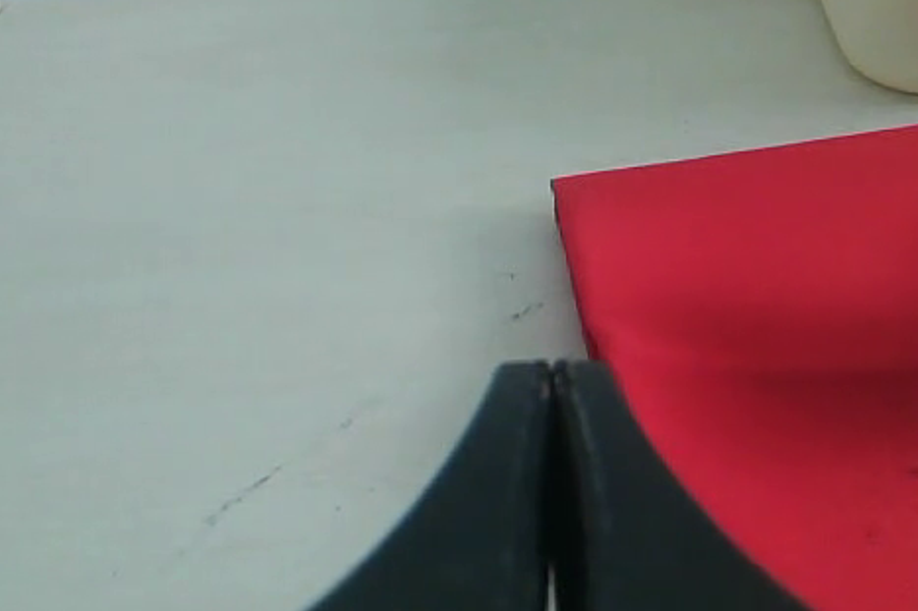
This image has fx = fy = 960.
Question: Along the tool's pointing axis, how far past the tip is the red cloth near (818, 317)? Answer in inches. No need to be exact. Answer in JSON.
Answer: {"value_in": 8}

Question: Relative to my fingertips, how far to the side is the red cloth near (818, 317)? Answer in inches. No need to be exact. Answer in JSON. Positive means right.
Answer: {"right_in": 4}

